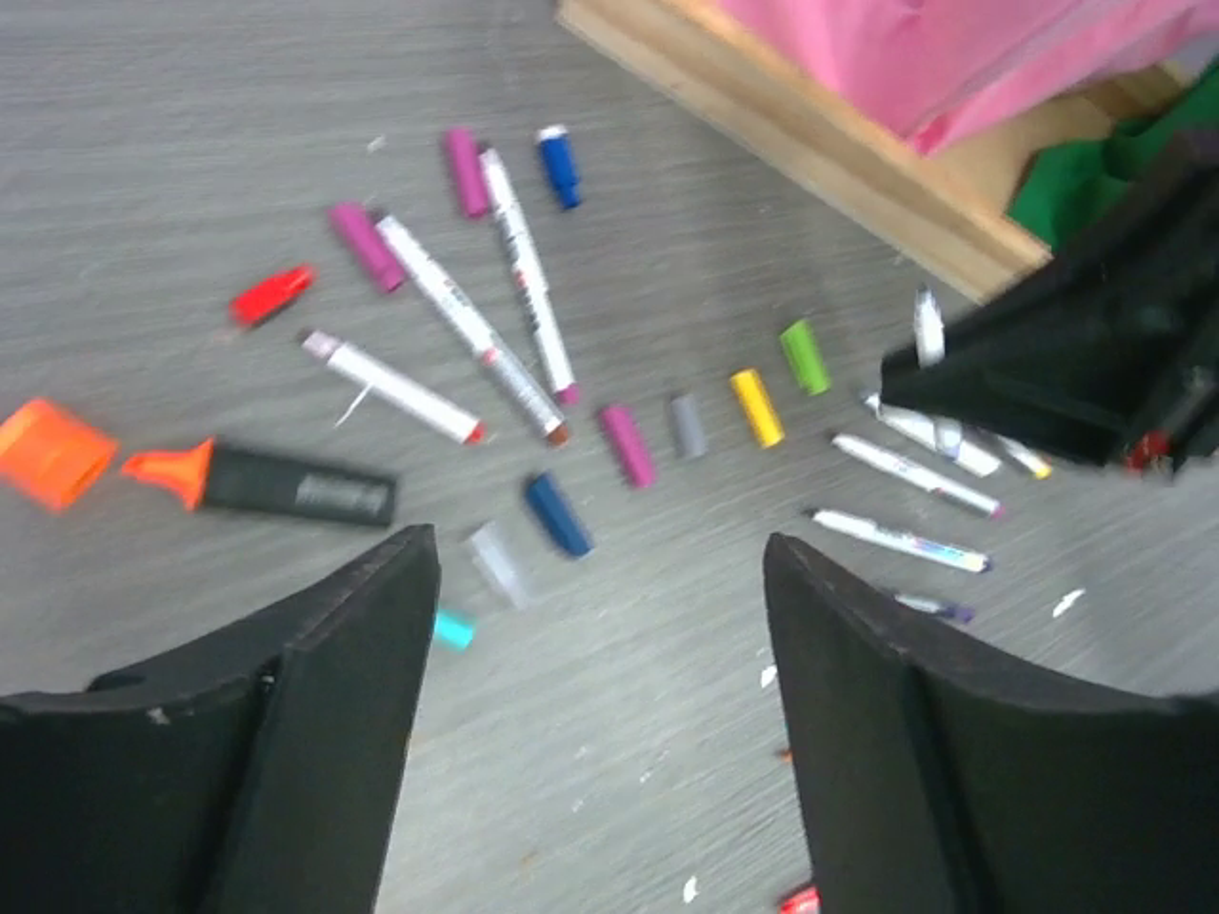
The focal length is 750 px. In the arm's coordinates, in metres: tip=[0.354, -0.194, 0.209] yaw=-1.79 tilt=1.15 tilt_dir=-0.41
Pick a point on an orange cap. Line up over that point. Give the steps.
Orange cap: at (52, 456)
Where the gripper would land: (428, 592)
Gap right in the picture ≈ -0.139 m
Gap up in the picture ≈ 0.043 m
Picture right, in the arm's axes = (cos(yaw), sin(yaw)) = (cos(-1.79), sin(-1.79)) = (-0.217, -0.976)
Picture up, in the arm's axes = (-sin(yaw), cos(yaw)) = (0.976, -0.217)
Move = gap right × picture right + gap up × picture up = -0.139 × (-0.217, -0.976) + 0.043 × (0.976, -0.217) = (0.072, 0.126) m
New position = tip + move = (0.354, -0.194) + (0.072, 0.126) = (0.426, -0.068) m
Distance to move = √(0.072² + 0.126²) = 0.145 m
Lined up to begin with (within 0.02 m)? 0.145 ≥ 0.02, so no
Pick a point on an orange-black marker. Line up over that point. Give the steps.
Orange-black marker: at (221, 475)
Where the gripper would land: (428, 592)
Gap right in the picture ≈ -0.083 m
Gap up in the picture ≈ 0.040 m
Picture right, in the arm's axes = (cos(yaw), sin(yaw)) = (cos(-1.79), sin(-1.79)) = (-0.217, -0.976)
Picture up, in the arm's axes = (-sin(yaw), cos(yaw)) = (0.976, -0.217)
Move = gap right × picture right + gap up × picture up = -0.083 × (-0.217, -0.976) + 0.040 × (0.976, -0.217) = (0.057, 0.072) m
New position = tip + move = (0.354, -0.194) + (0.057, 0.072) = (0.411, -0.122) m
Distance to move = √(0.057² + 0.072²) = 0.092 m
Lined up to begin with (within 0.02 m)? 0.092 ≥ 0.02, so no
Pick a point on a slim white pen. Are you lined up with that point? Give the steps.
Slim white pen: at (840, 522)
Where the gripper would land: (428, 592)
Gap right in the picture ≈ 0.219 m
Gap up in the picture ≈ 0.043 m
Picture right, in the arm's axes = (cos(yaw), sin(yaw)) = (cos(-1.79), sin(-1.79)) = (-0.217, -0.976)
Picture up, in the arm's axes = (-sin(yaw), cos(yaw)) = (0.976, -0.217)
Move = gap right × picture right + gap up × picture up = 0.219 × (-0.217, -0.976) + 0.043 × (0.976, -0.217) = (-0.006, -0.223) m
New position = tip + move = (0.354, -0.194) + (-0.006, -0.223) = (0.348, -0.417) m
Distance to move = √((-0.006)² + (-0.223)²) = 0.223 m
Lined up (within 0.02 m)? 0.223 ≥ 0.02, so no
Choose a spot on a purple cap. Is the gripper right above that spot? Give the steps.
Purple cap: at (349, 218)
Where the gripper would land: (428, 592)
Gap right in the picture ≈ -0.047 m
Gap up in the picture ≈ 0.159 m
Picture right, in the arm's axes = (cos(yaw), sin(yaw)) = (cos(-1.79), sin(-1.79)) = (-0.217, -0.976)
Picture up, in the arm's axes = (-sin(yaw), cos(yaw)) = (0.976, -0.217)
Move = gap right × picture right + gap up × picture up = -0.047 × (-0.217, -0.976) + 0.159 × (0.976, -0.217) = (0.165, 0.011) m
New position = tip + move = (0.354, -0.194) + (0.165, 0.011) = (0.519, -0.183) m
Distance to move = √(0.165² + 0.011²) = 0.165 m
Lined up (within 0.02 m)? 0.165 ≥ 0.02, so no
